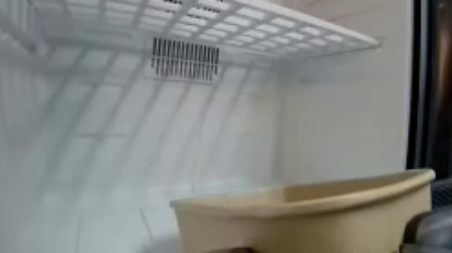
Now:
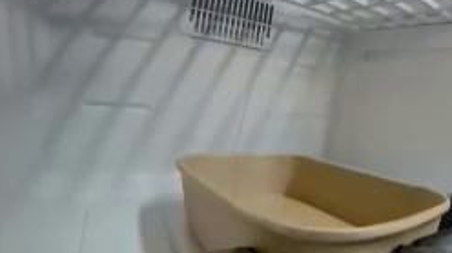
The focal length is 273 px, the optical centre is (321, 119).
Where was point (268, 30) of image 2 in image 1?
[216, 68]
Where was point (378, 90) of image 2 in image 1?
[311, 108]
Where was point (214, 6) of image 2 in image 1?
[170, 53]
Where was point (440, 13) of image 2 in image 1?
[347, 44]
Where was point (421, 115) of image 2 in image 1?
[343, 127]
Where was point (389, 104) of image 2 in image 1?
[320, 120]
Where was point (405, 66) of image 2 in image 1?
[330, 88]
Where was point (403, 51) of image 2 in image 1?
[328, 76]
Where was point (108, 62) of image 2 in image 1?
[92, 104]
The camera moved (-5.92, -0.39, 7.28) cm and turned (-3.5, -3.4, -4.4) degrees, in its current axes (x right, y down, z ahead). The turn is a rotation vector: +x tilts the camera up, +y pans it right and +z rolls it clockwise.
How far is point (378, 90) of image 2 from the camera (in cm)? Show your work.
Match in image 1: (311, 108)
Lens distortion: small
Without the rotation = (311, 108) rotated by (3.5, 3.4, 4.4) degrees = (329, 91)
Parallax in x = 329 - 378 = -49 px
Pixels from centre = 329 - 321 = 8 px
Depth = (focal length * move right - pixels from centre * move ahead) / parallax = (273 * (-5.92) - 8 * 7.28) / (-49) = (-1616.16 - 58.24) / (-49) = -1674.4 / (-49) = 34.2 cm
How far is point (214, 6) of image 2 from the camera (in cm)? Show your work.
Match in image 1: (170, 53)
Lens distortion: too large to triangulate
Estimated depth ≈ 25.4 cm
